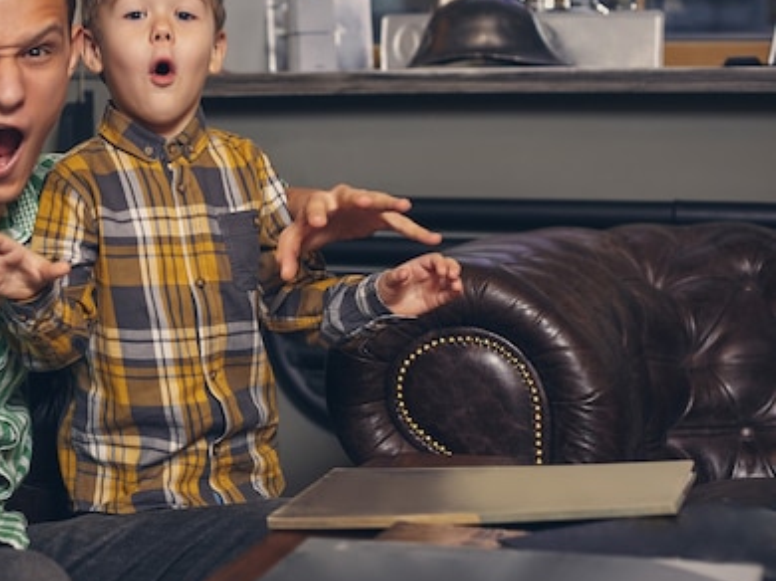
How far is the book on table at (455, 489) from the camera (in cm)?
161.5
